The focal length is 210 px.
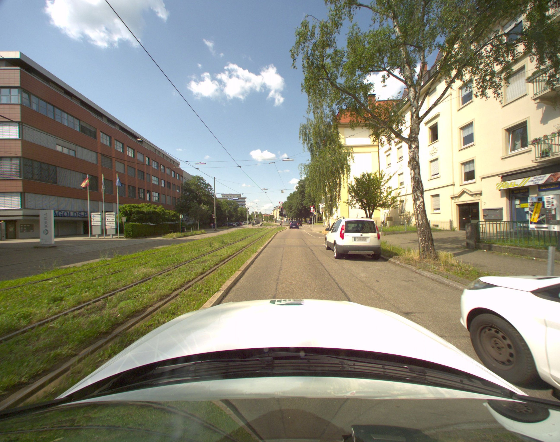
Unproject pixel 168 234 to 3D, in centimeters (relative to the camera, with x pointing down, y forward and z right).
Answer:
(180, 2501, -1375)

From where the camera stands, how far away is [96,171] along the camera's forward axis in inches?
1436

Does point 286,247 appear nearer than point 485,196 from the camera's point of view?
Yes

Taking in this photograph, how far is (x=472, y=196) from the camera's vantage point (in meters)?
15.7

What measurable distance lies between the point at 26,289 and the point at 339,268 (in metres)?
8.17

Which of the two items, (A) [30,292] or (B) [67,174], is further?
(B) [67,174]

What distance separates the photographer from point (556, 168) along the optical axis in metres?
10.5

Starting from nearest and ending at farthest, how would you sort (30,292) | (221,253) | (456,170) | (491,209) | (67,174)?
(30,292), (221,253), (491,209), (456,170), (67,174)

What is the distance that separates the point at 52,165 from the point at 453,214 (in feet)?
158

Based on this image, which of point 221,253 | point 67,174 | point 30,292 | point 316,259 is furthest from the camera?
point 67,174

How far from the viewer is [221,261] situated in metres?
8.10

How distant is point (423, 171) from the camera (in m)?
21.0

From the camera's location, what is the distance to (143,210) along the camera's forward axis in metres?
25.1

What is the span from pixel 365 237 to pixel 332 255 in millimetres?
1798

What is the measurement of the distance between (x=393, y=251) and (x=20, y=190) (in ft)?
133

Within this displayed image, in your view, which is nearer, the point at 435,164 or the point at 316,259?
the point at 316,259

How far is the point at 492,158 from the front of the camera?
1393cm

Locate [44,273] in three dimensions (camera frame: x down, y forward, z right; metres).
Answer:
(1.71, 6.74, -7.70)

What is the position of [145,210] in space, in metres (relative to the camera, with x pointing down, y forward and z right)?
(-1.14, 25.16, -16.62)

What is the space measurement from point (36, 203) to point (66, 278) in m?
33.2

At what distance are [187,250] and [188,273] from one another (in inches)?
186

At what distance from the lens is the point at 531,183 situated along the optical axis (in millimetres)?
11355

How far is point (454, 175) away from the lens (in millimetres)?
17193
